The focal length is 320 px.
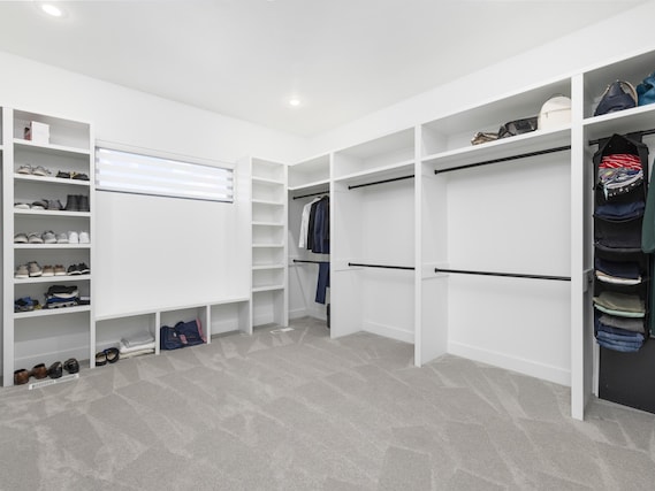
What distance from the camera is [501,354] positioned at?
2996 millimetres

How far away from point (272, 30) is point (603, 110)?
238 cm

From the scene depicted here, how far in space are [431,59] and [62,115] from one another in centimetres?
339

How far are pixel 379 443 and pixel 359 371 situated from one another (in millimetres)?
1020

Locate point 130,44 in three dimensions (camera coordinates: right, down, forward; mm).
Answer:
(-1653, -1689, 2695)

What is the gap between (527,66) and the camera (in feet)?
9.43

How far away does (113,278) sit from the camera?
133 inches

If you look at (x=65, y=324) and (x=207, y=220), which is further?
(x=207, y=220)

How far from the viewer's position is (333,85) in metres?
3.46

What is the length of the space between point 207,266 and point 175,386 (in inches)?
68.4

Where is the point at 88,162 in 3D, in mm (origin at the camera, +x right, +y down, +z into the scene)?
(-2362, -816, 3160)

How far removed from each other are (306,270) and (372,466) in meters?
3.47

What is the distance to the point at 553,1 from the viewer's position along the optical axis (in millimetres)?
2287

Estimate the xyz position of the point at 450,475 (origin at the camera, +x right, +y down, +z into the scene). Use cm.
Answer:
(61, 114, 162)

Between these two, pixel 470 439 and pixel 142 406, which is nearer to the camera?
pixel 470 439

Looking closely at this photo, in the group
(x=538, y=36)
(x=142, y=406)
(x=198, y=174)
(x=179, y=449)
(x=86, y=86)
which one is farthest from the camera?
(x=198, y=174)

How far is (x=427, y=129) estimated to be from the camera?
306 centimetres

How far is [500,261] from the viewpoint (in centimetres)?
302

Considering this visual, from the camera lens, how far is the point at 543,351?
2755 mm

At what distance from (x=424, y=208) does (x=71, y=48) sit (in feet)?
11.1

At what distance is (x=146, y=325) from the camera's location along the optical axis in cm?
363

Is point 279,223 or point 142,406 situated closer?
point 142,406

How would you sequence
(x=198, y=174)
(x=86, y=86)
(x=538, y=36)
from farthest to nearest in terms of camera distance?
1. (x=198, y=174)
2. (x=86, y=86)
3. (x=538, y=36)
